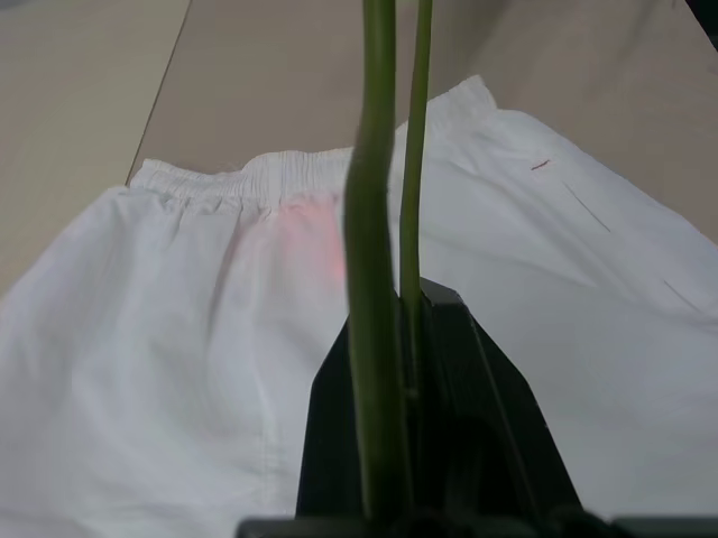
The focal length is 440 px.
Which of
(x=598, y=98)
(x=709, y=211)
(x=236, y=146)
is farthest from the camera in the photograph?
(x=236, y=146)

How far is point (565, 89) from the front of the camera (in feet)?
0.82

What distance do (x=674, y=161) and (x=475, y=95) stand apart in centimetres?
10.3

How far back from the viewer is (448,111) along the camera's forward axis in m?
0.24

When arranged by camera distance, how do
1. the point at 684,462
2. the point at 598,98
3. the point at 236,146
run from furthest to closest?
the point at 236,146, the point at 598,98, the point at 684,462

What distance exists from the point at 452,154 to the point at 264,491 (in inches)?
7.33

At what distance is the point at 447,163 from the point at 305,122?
0.12 metres

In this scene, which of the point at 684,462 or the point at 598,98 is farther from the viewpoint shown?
the point at 598,98

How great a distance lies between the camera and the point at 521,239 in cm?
19.9

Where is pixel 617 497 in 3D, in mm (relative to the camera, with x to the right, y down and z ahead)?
(86, 76, 144)

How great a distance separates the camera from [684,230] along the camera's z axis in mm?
185

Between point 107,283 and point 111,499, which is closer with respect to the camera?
point 111,499

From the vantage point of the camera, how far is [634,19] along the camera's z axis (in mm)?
260

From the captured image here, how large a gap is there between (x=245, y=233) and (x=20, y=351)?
0.16 m

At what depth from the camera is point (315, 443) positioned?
2.43 inches

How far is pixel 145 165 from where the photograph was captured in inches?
12.54

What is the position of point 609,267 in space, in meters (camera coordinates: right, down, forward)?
(0.106, -0.001, 0.183)

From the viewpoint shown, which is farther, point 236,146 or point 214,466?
point 236,146

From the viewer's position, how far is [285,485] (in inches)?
7.18

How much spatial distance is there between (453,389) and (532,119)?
204mm

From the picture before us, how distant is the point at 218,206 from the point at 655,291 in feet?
0.78

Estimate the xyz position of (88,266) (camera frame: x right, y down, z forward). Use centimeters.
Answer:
(-17.8, -0.2, 29.0)

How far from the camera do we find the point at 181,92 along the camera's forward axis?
0.39 m
